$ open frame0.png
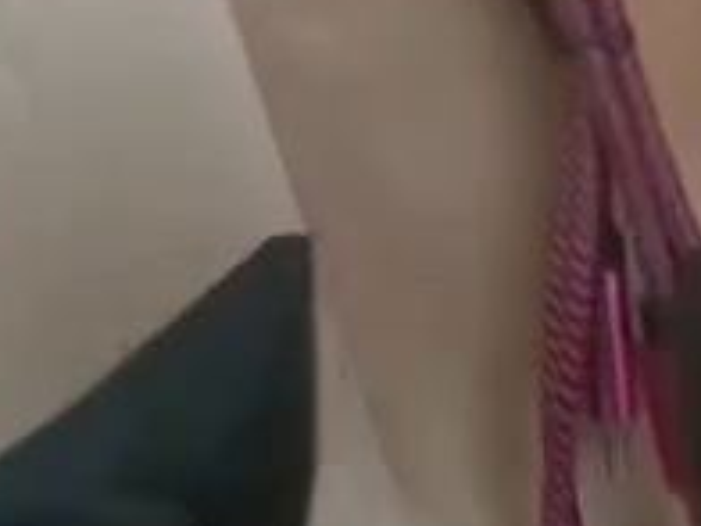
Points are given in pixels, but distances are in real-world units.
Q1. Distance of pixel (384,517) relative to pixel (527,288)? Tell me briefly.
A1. Best guess: 32 mm.

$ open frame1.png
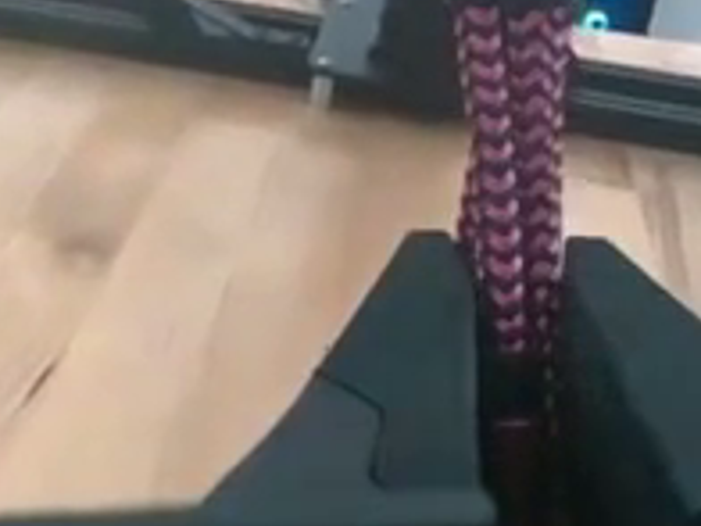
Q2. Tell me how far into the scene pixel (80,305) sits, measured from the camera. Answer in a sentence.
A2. Pixel (80,305) sits about 460 mm away.

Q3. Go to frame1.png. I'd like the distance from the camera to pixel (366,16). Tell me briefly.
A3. Maybe 705 mm.

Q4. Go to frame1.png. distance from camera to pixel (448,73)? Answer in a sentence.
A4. That's 644 mm.

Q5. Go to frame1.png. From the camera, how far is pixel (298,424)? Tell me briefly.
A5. 73 mm, roughly.

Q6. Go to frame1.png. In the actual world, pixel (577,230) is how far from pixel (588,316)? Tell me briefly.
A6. Roughly 482 mm.

